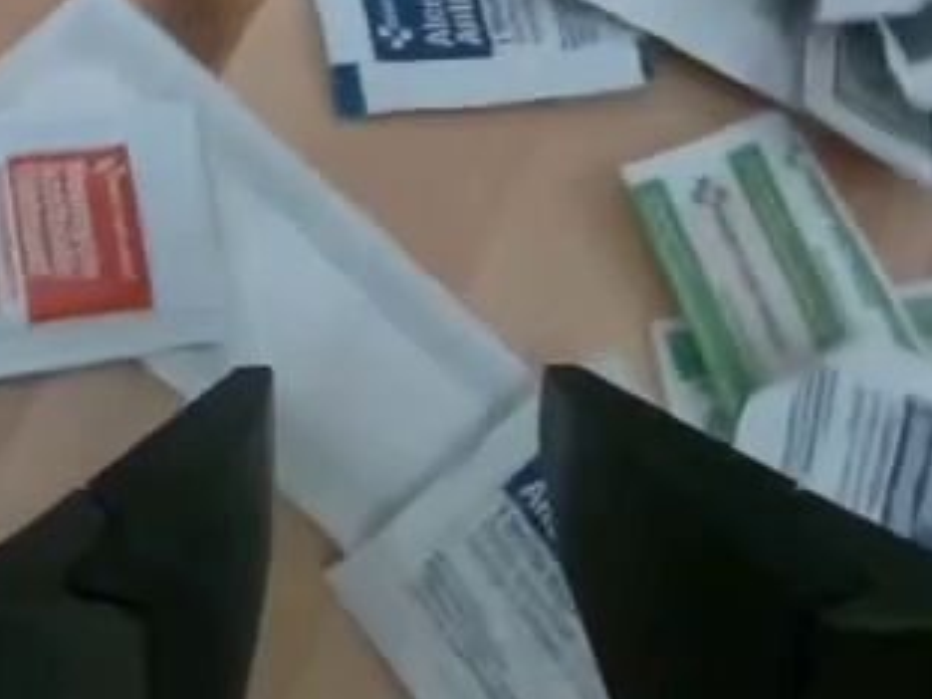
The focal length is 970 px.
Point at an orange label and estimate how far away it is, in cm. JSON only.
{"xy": [70, 189], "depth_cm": 12.2}
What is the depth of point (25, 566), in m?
0.06
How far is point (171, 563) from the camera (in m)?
0.06
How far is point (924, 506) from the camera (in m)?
0.14
